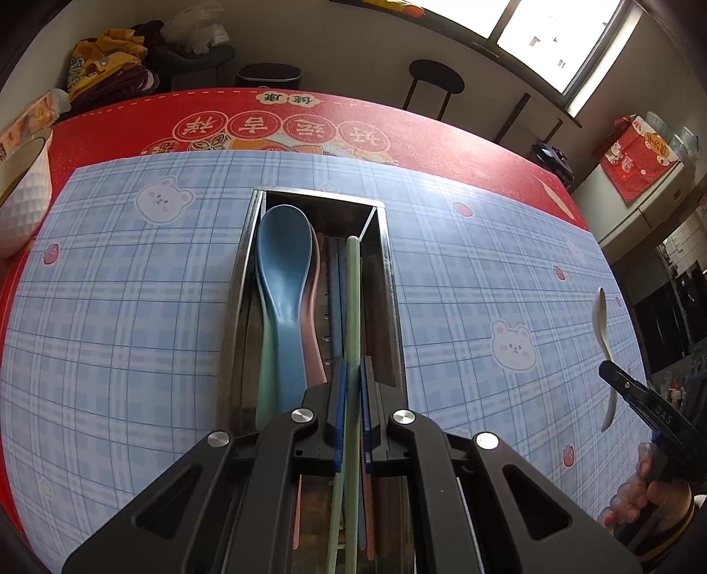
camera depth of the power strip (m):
not in this picture
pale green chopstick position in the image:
(x=352, y=300)
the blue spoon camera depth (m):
0.165
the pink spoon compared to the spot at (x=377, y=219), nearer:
pink spoon
